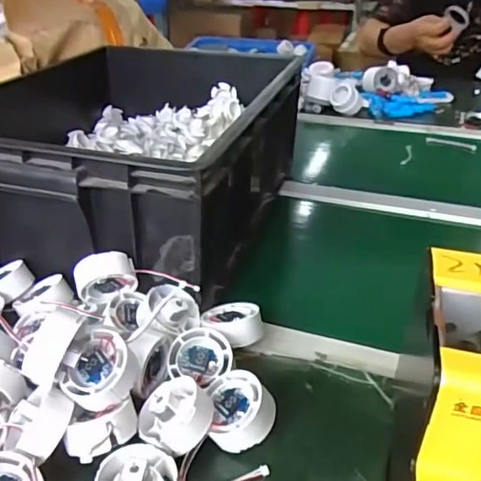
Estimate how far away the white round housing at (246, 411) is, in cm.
39.9
